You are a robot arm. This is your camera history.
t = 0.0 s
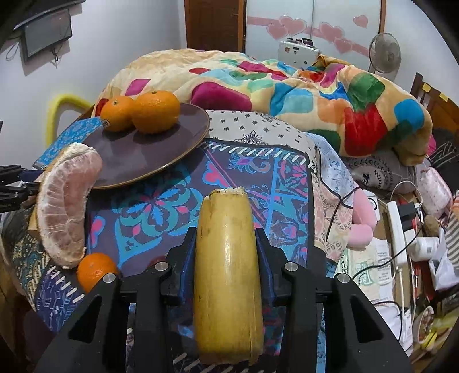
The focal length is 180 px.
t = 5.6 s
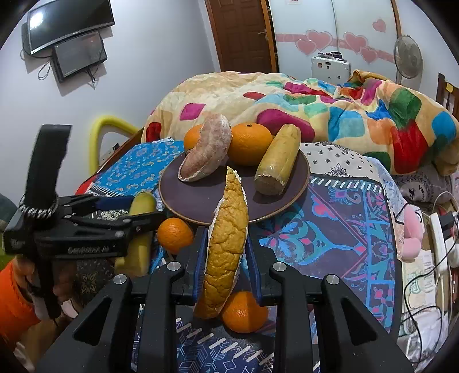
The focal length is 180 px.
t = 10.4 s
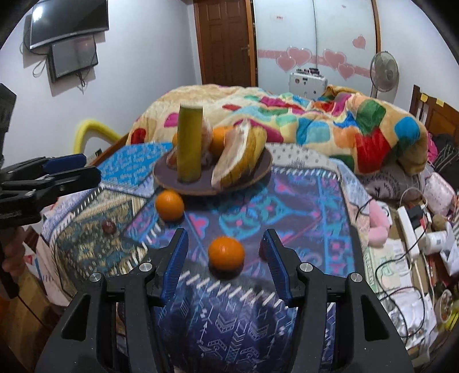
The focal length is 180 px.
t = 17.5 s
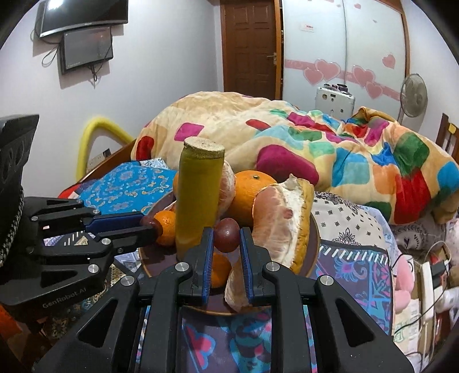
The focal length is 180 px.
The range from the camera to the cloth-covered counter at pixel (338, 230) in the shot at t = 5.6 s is 15.2 cm.
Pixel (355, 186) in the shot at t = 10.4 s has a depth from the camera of 39.0 cm.
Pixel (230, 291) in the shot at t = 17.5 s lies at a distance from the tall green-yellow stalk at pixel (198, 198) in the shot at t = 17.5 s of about 7.4 cm.
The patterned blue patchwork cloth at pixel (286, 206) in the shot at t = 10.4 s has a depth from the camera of 21.7 cm.
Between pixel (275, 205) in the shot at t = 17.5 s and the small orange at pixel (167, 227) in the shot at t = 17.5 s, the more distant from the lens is the small orange at pixel (167, 227) in the shot at t = 17.5 s.
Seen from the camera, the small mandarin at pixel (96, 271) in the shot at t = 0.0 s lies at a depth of 8.5 cm.
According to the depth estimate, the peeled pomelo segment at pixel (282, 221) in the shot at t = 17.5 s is 12.0 cm from the camera.
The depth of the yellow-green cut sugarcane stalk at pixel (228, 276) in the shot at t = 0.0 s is 8.1 cm.
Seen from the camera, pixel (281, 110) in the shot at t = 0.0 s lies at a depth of 41.2 cm.
